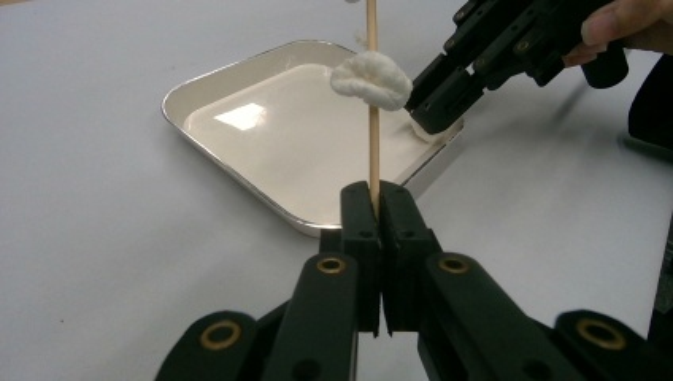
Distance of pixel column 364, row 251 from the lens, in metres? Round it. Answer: 0.08 m
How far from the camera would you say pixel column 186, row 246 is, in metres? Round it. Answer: 0.16 m
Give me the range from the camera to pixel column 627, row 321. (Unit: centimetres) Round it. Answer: 16 cm
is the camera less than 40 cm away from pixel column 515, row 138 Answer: Yes
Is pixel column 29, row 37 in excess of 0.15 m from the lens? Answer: Yes
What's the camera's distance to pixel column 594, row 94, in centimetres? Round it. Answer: 31 cm
